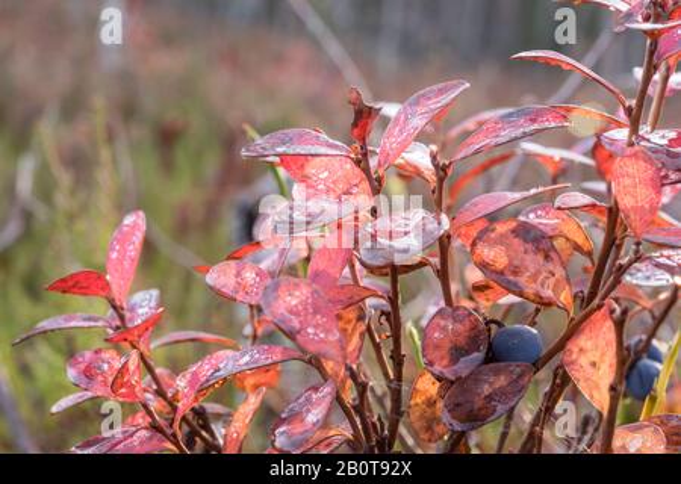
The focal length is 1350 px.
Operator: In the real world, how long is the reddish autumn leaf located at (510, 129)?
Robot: 0.019 m
